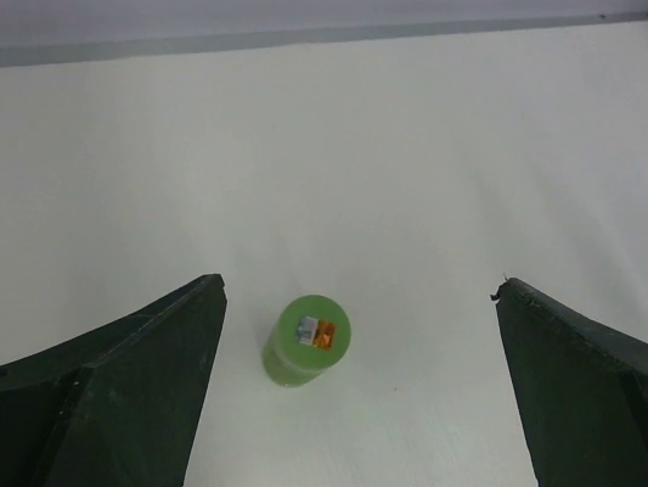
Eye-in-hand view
- From the camera's viewpoint, is pixel <527, 409> closer in than pixel <114, 312>? (yes/no)
- Yes.
- depth from camera for pixel <139, 341>
Give it in centimeters.
- Around 9.7cm.
- Give me the range from the camera to pixel <127, 431>. Give it in centimeters.
- The camera is 9.3cm from pixel <127, 431>.
- Could you estimate how far pixel <140, 212> is from the camera (centimeters)?
- Estimated at 43.2cm.
- In this picture, how far from the camera is pixel <579, 112> (centimeters)?
- 60.2cm.
- Tell me the distance between pixel <140, 212> and pixel <127, 431>. Give it in centimeters.
- Looks like 36.7cm.
- What depth would a depth sensor at the camera report for pixel <395, 3> (centimeters)?
- Approximately 56.0cm.
- What distance separates pixel <527, 409> from pixel <114, 312> (centimeters)?
- Around 35.4cm.
